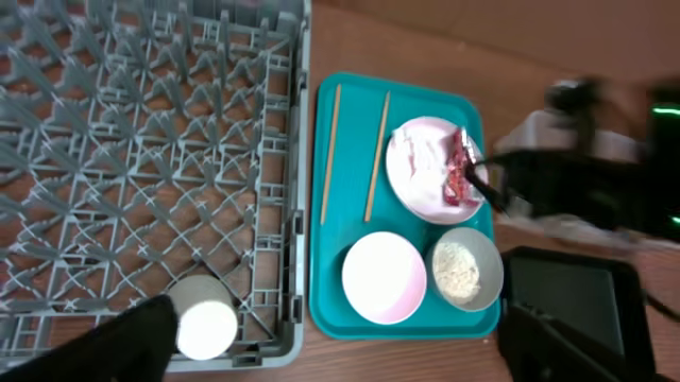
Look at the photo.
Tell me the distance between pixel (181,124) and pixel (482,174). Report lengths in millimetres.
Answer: Roughly 399 mm.
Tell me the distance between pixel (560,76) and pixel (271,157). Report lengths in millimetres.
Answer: Roughly 674 mm.
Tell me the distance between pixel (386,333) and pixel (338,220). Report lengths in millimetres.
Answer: Roughly 172 mm.
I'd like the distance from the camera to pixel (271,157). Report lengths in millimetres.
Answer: Close to 500 mm.
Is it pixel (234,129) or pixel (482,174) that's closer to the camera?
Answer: Should be pixel (482,174).
